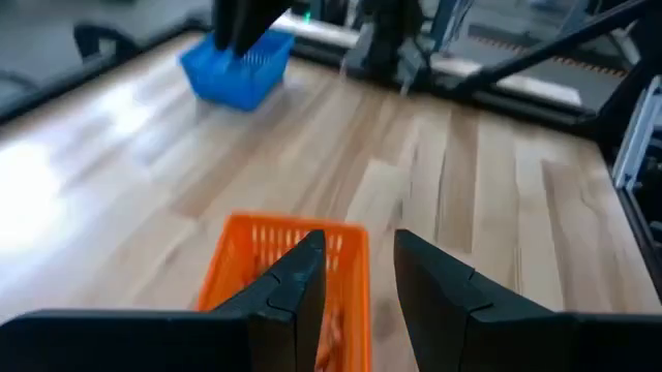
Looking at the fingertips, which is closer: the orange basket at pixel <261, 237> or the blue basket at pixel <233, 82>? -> orange basket
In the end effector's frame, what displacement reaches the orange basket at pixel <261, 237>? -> 7.0 cm to the left, 7.6 cm down, 14.9 cm forward
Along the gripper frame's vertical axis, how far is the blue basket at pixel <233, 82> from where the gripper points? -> 3.8 cm up
